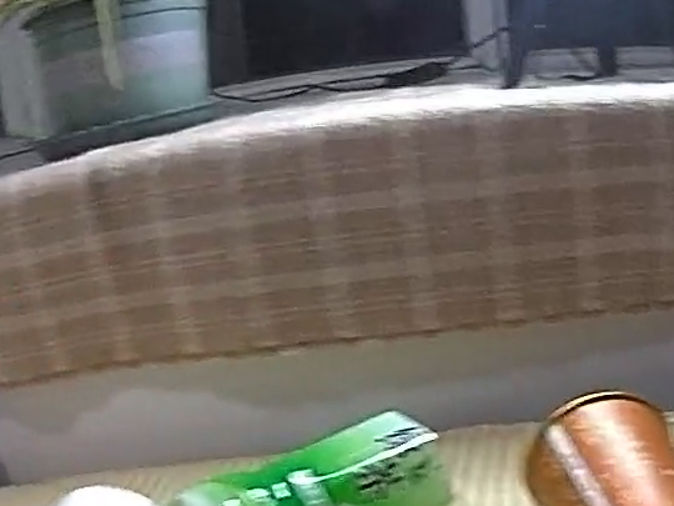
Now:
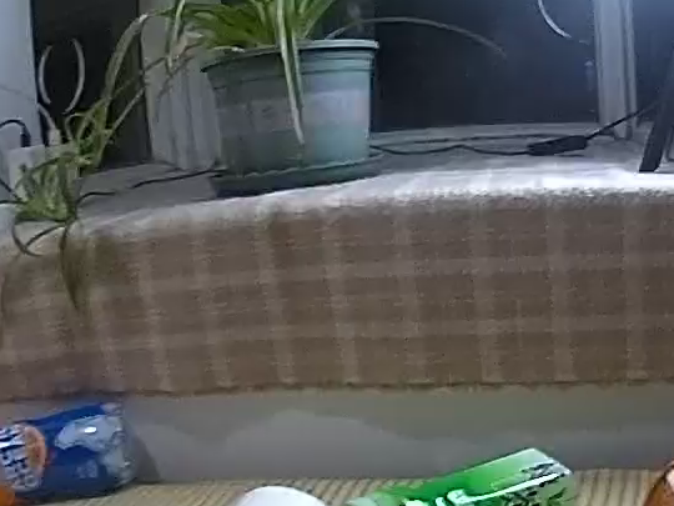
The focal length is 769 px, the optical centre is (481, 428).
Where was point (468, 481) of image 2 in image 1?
[314, 459]
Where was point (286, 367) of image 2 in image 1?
[121, 343]
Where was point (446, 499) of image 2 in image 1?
[288, 483]
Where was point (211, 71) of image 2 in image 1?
[32, 26]
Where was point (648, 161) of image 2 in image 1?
[510, 78]
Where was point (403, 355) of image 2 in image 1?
[246, 316]
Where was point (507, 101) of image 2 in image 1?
[370, 41]
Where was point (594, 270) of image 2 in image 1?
[453, 201]
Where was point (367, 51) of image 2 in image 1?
out of view
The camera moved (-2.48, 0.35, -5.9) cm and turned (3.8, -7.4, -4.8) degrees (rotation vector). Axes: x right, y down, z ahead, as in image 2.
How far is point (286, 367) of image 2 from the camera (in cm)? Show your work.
Match in image 1: (121, 343)
Lens distortion: too large to triangulate
Depth by eye: about 52.4 cm
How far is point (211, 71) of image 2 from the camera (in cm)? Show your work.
Match in image 1: (32, 26)
Lens distortion: too large to triangulate
Depth by eye: about 54.7 cm
